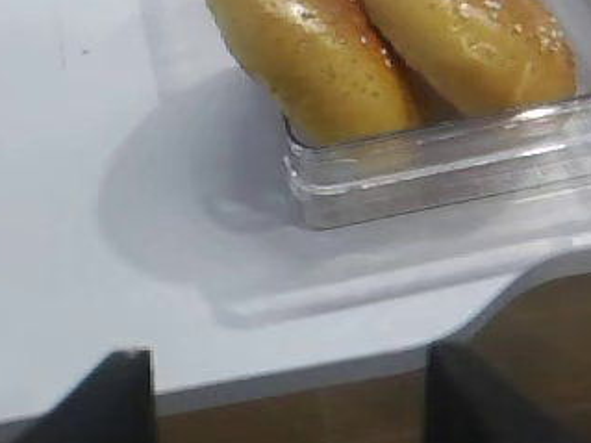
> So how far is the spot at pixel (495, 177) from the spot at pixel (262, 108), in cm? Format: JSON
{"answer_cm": 10}
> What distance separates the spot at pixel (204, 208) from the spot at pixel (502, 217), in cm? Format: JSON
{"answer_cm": 10}
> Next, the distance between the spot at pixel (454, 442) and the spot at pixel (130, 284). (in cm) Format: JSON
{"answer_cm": 21}
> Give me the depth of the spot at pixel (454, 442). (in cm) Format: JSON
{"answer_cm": 10}
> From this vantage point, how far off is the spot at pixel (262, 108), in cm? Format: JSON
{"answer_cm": 34}
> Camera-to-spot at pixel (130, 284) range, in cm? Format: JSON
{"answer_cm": 30}
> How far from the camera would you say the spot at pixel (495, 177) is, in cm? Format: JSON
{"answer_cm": 29}
